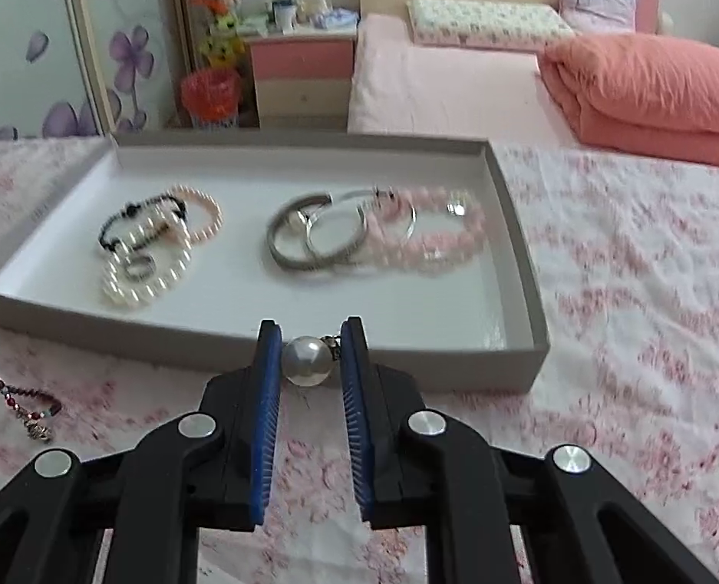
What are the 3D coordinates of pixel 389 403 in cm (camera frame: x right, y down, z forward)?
(0.6, 2.1, 8.8)

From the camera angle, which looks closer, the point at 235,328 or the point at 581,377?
the point at 581,377

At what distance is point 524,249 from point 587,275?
6.6cm

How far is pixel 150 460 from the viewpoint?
0.216ft

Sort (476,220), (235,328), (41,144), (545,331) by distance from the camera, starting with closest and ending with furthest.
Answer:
1. (545,331)
2. (235,328)
3. (476,220)
4. (41,144)

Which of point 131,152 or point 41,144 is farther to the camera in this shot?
point 41,144

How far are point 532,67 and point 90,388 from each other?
5.339 ft

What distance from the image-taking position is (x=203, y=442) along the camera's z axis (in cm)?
7.3

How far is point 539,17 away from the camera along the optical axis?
1575 millimetres

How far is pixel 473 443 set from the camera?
0.243ft

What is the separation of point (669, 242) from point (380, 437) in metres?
0.33

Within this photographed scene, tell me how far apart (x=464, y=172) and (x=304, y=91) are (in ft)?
5.60

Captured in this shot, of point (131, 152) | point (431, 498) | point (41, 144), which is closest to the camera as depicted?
point (431, 498)

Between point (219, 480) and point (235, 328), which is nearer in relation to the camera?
point (219, 480)

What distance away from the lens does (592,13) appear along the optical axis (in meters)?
1.63

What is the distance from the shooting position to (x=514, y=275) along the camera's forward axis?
0.863ft

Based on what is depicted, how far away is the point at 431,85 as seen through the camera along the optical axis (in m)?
1.28

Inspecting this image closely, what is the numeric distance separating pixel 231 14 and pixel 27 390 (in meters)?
2.06

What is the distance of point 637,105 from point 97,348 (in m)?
1.14

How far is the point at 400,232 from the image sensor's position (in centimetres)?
31.0

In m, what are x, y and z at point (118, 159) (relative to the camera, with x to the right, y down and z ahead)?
(-0.213, -0.113, 0.369)

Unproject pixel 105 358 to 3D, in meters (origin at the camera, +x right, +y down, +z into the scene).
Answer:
(-0.138, 0.042, 0.234)

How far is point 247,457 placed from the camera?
73 mm
